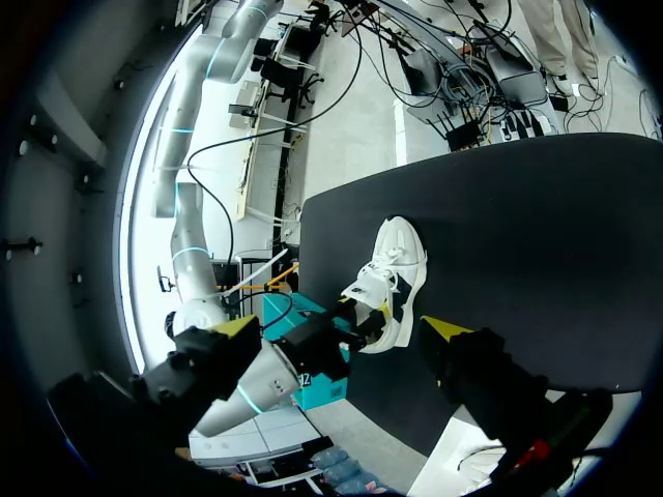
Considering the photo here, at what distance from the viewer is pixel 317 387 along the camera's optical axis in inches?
20.76

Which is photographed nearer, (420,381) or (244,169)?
(420,381)

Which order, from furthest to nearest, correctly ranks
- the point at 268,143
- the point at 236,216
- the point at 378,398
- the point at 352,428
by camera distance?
the point at 268,143 > the point at 236,216 > the point at 352,428 > the point at 378,398

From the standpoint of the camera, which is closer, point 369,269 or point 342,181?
point 369,269

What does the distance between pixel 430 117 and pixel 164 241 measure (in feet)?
11.12

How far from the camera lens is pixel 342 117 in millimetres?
2147

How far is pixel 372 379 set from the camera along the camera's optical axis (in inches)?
19.78

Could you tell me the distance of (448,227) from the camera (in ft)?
1.21

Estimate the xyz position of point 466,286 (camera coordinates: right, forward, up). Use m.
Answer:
(0.223, 0.330, -0.079)

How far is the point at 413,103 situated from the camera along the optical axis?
0.92 metres

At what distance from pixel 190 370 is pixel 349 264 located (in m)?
0.57

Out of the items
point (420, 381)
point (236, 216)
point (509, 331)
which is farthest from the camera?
point (236, 216)

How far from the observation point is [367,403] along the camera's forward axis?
0.51 m

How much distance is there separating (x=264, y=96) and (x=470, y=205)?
3297mm

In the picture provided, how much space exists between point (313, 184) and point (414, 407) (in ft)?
8.27

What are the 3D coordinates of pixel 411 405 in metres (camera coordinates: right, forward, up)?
(0.170, 0.383, -0.385)

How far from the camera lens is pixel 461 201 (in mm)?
347

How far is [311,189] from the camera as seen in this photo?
2634 mm

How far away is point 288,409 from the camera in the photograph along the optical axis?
265.4 centimetres

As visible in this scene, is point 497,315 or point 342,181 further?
point 342,181

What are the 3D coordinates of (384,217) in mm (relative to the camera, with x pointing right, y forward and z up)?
(109, 513, 56)

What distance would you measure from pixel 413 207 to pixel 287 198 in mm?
3121

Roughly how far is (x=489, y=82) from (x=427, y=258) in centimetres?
99.4
